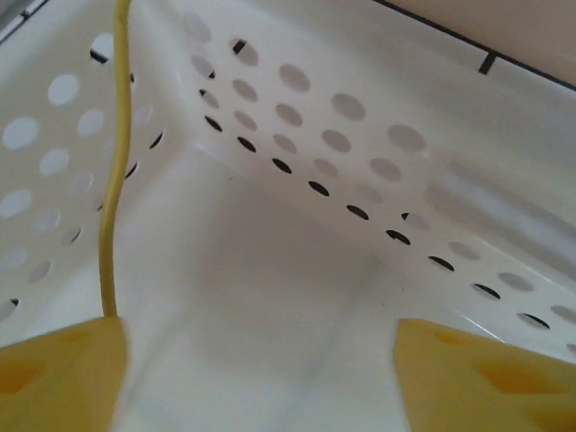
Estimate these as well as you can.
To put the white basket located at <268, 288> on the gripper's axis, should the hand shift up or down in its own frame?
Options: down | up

down

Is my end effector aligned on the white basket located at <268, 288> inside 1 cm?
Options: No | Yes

No

